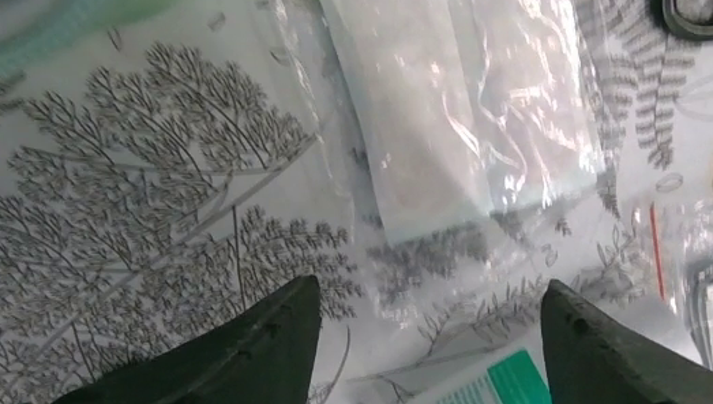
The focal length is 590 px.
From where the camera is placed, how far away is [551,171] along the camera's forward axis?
169 millimetres

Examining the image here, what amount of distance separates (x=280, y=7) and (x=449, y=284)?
9.8cm

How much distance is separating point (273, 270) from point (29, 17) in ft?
0.388

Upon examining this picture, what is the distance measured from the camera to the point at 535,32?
0.528ft

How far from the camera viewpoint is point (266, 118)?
0.547 ft

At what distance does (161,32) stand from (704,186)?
17.2cm

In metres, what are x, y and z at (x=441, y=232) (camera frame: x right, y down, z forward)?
(0.027, 0.010, 0.184)

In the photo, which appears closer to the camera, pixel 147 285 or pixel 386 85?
pixel 386 85

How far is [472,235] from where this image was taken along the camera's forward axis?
0.185 m

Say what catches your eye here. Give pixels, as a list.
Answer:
- clear gauze packet (462, 45)

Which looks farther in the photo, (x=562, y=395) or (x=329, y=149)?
(x=329, y=149)

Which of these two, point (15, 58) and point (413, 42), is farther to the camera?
point (413, 42)

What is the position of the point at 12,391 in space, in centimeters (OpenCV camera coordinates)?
(-10.5, 5.9, 19.4)

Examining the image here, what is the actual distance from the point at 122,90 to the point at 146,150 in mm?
17

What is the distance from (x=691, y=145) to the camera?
0.583 feet

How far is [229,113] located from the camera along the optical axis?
0.166 metres

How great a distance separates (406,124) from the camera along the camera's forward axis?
0.548 ft

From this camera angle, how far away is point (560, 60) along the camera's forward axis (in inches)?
6.45
